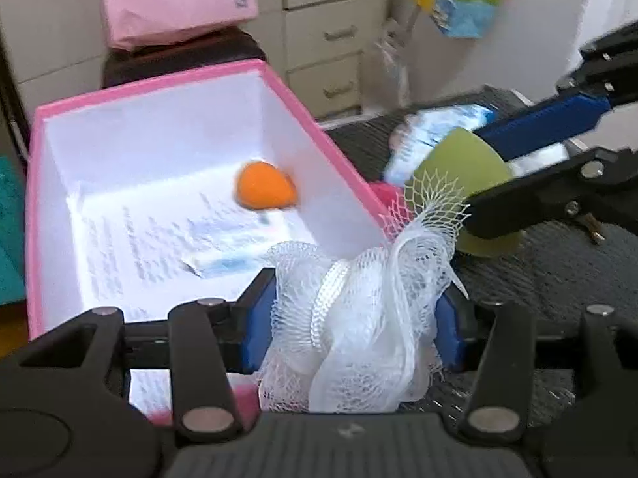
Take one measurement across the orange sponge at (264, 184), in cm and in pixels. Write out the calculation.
True span ≈ 4.2 cm
Endpoints: (264, 160), (266, 209)
Span in pixels = sqrt((266 - 264)^2 + (209 - 160)^2) = 49 px
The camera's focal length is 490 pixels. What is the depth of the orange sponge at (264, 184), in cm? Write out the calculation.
Distance = focal length * true span / span in pixels = 490 * 4.2 / 49 = 42.0 cm
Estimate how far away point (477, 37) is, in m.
1.074
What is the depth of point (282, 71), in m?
1.336
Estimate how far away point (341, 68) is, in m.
1.453
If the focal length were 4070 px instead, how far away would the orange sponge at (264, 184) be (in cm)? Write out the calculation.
Distance = focal length * true span / span in pixels = 4070 * 4.2 / 49 = 348.9 cm
